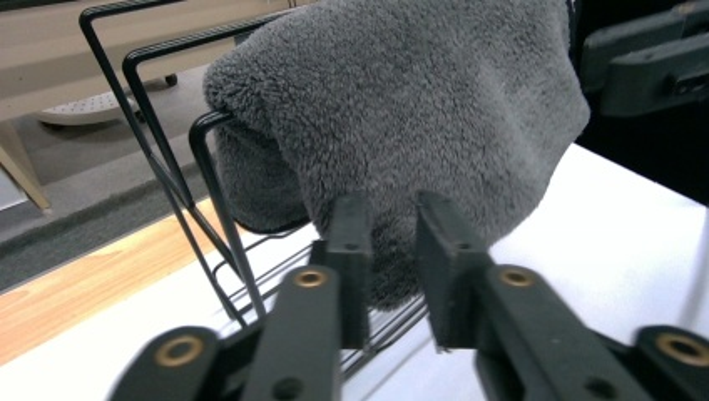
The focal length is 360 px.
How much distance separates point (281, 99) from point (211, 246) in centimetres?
32.0

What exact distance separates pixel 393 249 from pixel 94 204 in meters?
1.459

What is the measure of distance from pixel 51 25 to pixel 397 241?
4.334 feet

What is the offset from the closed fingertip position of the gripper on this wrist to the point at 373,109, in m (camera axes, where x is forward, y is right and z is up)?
(0.011, -0.003, 0.039)

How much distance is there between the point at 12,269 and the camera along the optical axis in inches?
42.40

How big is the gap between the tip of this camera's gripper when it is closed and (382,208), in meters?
0.017

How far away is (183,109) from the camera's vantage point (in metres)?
1.711

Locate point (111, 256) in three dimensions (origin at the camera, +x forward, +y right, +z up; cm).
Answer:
(39.3, -26.6, -6.1)

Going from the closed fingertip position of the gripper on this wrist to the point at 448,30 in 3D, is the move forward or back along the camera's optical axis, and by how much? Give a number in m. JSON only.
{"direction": "forward", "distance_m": 0.019}

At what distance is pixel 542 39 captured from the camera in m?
0.148

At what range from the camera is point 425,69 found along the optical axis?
13.1 centimetres

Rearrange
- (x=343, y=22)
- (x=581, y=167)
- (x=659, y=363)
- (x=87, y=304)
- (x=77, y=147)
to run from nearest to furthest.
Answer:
(x=659, y=363)
(x=343, y=22)
(x=87, y=304)
(x=581, y=167)
(x=77, y=147)

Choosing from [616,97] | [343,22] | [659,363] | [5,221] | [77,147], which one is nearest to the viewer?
[659,363]

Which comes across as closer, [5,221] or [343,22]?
[343,22]

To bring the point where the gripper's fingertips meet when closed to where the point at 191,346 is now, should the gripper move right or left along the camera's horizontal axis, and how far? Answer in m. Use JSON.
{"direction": "left", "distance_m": 0.037}

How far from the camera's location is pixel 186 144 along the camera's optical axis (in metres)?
1.521

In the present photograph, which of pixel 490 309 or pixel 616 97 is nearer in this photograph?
pixel 490 309

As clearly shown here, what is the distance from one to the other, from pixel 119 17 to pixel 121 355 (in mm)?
1163

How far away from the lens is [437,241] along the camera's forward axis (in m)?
0.083

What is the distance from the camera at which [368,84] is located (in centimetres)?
12.4

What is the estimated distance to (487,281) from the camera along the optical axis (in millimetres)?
69

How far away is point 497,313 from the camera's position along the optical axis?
6.4cm

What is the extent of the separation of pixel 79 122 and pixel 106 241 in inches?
25.05

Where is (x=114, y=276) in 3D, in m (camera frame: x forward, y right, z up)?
(0.374, -0.250, -0.079)

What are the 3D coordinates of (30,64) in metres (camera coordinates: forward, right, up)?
(1.013, -0.910, 0.384)

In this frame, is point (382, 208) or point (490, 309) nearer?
point (490, 309)

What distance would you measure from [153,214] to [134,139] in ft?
1.556
